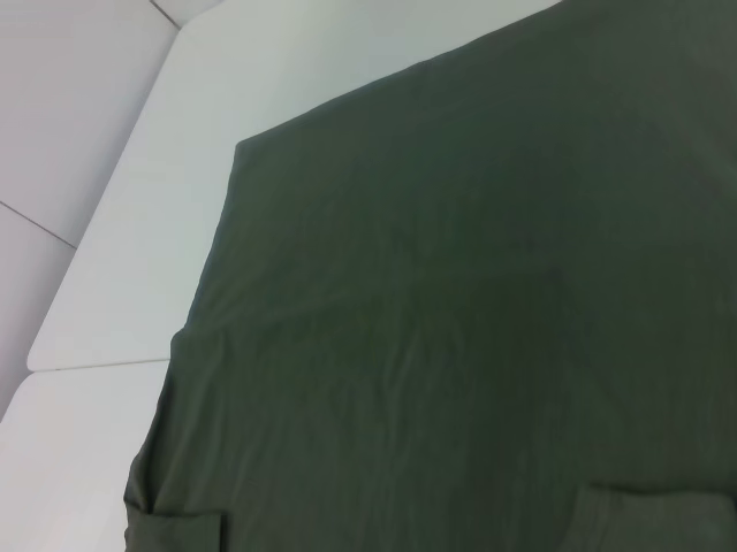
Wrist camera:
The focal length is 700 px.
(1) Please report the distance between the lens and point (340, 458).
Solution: 18.9in
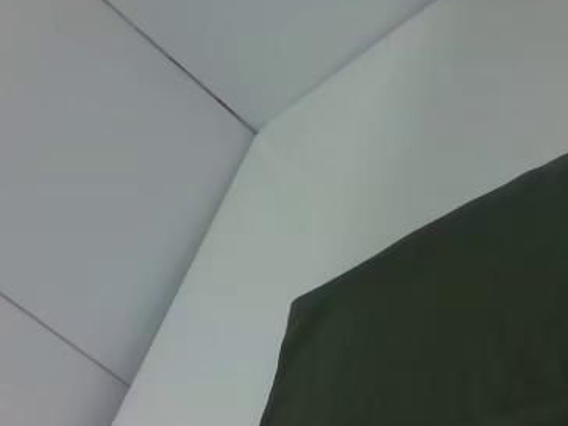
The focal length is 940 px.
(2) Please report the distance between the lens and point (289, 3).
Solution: 43.2in
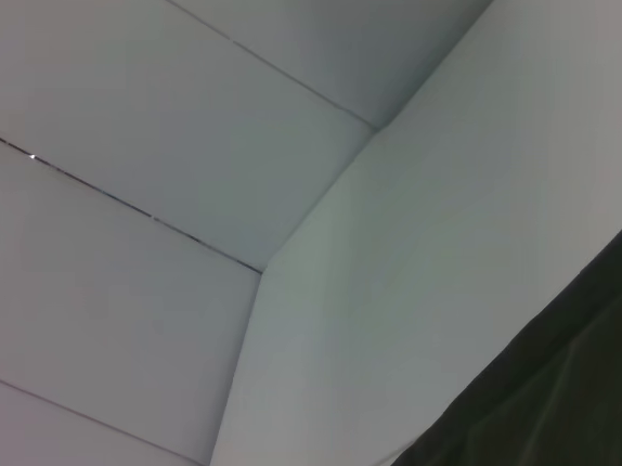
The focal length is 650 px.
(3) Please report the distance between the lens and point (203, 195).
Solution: 46.1in
